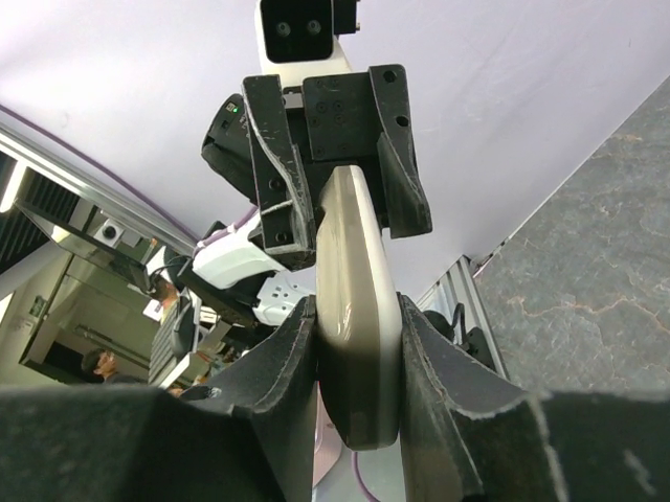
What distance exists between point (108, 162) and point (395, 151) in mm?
758

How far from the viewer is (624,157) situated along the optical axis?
60.8 centimetres

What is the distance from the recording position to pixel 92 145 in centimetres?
82.3

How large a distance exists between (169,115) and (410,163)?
675 millimetres

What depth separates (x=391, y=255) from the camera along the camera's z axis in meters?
0.882

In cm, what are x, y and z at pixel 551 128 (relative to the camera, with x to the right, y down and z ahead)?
(36.3, -20.6, 73.4)

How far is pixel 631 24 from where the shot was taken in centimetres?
64.9

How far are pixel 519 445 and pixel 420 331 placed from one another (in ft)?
0.221

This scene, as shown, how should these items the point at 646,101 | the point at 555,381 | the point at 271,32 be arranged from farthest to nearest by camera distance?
the point at 646,101, the point at 555,381, the point at 271,32

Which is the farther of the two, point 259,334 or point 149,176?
point 149,176

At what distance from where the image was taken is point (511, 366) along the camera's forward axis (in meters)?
0.579

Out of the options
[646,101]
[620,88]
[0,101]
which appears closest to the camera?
[646,101]

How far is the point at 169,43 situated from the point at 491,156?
55.9 cm

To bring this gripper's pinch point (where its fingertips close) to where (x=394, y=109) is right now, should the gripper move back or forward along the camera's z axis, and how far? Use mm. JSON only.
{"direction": "forward", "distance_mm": 98}

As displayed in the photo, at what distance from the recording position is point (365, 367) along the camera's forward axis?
10.9cm

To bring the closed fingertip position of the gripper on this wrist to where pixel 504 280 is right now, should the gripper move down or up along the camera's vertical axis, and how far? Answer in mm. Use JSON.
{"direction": "down", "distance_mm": 30}

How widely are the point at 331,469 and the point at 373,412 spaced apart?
824mm

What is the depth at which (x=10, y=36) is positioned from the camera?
2.441ft

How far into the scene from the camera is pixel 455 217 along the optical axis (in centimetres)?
83.0

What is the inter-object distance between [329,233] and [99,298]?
207.20 inches

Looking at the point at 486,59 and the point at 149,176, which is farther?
the point at 149,176

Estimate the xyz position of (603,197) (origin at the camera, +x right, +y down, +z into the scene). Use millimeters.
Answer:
(371, -75, 600)

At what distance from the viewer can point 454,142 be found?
76.2 cm

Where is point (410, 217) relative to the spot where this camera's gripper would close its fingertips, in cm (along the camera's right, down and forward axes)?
(2.8, -3.3, 5.9)

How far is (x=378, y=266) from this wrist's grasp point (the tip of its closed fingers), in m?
0.028

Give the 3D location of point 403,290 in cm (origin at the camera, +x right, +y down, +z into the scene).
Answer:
(14.2, 8.1, 92.3)
